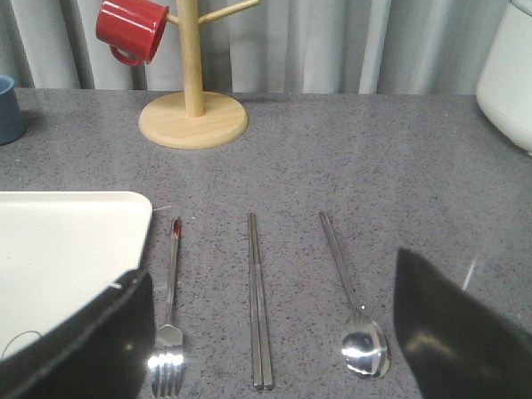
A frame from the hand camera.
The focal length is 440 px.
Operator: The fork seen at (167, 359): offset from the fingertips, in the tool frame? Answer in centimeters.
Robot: left: 7.9 centimeters, down: 17.0 centimeters and forward: 16.1 centimeters
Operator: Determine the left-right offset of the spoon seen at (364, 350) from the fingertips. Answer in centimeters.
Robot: right: 7.0 centimeters
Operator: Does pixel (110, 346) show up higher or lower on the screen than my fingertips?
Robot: lower
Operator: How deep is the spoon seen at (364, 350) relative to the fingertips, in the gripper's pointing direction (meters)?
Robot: 0.175 meters
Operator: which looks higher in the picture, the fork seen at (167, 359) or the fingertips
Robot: the fingertips
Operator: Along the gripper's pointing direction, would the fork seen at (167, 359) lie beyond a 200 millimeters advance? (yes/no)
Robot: no
